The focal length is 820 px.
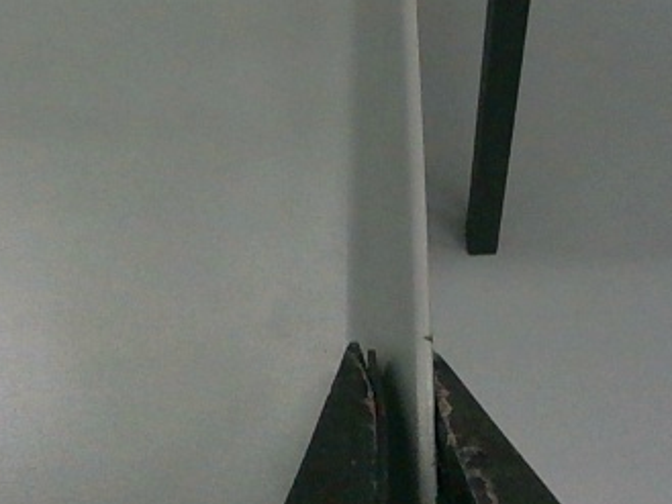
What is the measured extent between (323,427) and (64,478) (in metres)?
0.037

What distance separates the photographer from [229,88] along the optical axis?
0.121 meters

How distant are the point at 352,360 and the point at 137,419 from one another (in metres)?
0.028

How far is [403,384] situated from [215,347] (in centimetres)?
2.9

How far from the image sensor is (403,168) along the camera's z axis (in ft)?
0.350

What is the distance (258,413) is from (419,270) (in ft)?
0.091

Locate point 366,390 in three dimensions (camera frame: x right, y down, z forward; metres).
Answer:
(0.003, 0.015, 0.091)

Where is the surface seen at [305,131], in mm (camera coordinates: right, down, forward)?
(-5, -18, 118)

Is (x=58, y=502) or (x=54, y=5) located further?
(x=54, y=5)

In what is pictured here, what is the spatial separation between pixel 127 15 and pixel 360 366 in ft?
0.230

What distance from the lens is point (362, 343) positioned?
0.106 m

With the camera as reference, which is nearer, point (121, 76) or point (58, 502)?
point (58, 502)

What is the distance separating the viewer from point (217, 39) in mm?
124

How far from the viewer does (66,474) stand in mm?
100

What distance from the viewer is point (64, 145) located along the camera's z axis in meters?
0.117

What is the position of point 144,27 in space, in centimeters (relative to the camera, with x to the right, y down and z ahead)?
(-3.1, -3.6, 12.6)

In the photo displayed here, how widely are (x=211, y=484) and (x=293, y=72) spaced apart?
0.196ft

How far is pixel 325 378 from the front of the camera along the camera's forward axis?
0.105 meters

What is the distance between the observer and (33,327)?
0.348 ft

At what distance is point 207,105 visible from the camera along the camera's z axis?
120 millimetres
